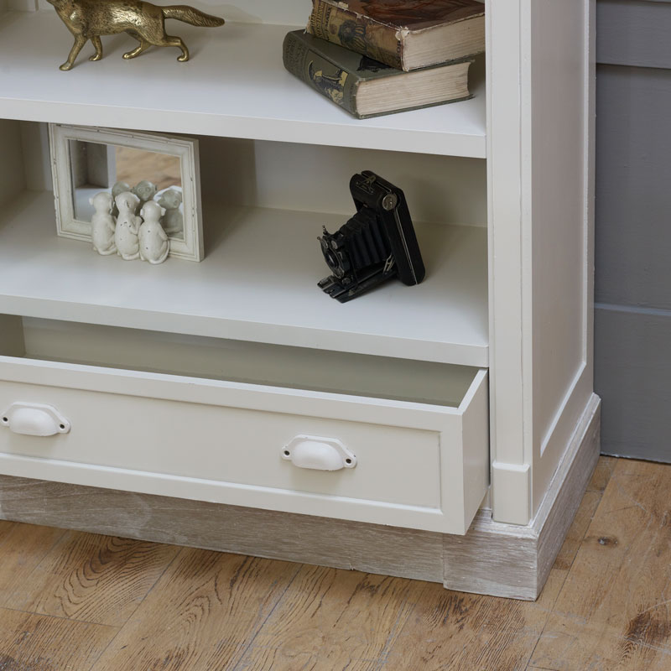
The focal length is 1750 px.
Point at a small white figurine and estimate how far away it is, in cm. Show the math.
Position in the image: (127, 226)
Endpoints: (127, 191), (127, 260)
Size in pixels = 260 − 191 = 69 px
Real size ≈ 8.0 cm
Depth = focal length × real size / size in pixels = 1750 × 8.0 / 69 = 202.9 cm
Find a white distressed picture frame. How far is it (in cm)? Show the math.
Position in the image: (131, 142)
Endpoints: (52, 155), (200, 202)
Size in pixels = √((200 − 52)² + (202 − 155)²) = 155 px
Real size ≈ 18.0 cm
Depth = focal length × real size / size in pixels = 1750 × 18.0 / 155 = 203.2 cm
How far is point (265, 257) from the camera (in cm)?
202.5
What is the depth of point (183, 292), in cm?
195.5
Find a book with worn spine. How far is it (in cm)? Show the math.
Position in the image: (371, 79)
Endpoints: (284, 62), (469, 97)
Size in pixels = √((469 − 284)² + (97 − 62)²) = 188 px
Real size ≈ 19.2 cm
Depth = focal length × real size / size in pixels = 1750 × 19.2 / 188 = 178.7 cm
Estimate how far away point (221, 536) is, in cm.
199.7
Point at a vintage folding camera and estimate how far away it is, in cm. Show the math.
Position in the image: (372, 241)
Endpoints: (351, 299), (391, 184)
Size in pixels = √((391 − 351)² + (299 − 184)²) = 122 px
Real size ≈ 13.5 cm
Depth = focal length × real size / size in pixels = 1750 × 13.5 / 122 = 193.6 cm
